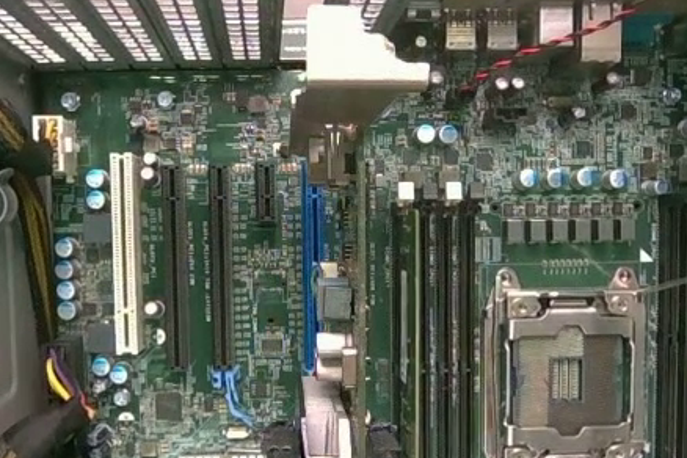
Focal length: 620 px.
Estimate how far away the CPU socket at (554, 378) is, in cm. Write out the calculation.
Physical size ≈ 7.6 cm
Edges: (484, 379), (643, 377)
Size in pixels = √((643 − 484)² + (379 − 377)²) = 159 px
Depth = focal length × physical size / size in pixels = 620 × 7.6 / 159 = 29.6 cm
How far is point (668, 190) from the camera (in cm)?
28.0
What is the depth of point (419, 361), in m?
0.28
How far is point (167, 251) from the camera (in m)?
0.27
